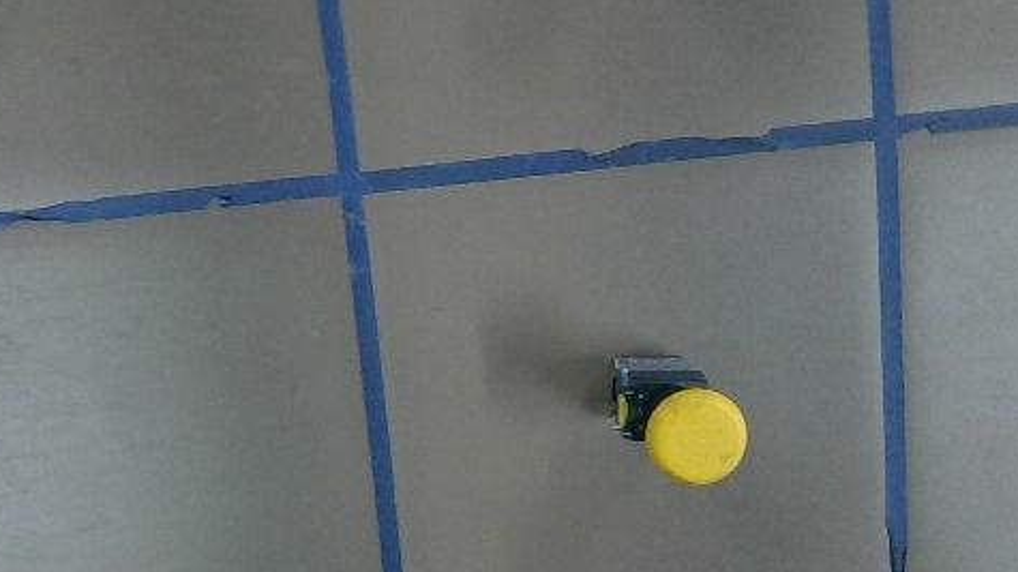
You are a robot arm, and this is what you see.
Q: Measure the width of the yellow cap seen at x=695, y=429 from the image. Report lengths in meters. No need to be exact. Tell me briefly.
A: 0.04 metres, roughly.
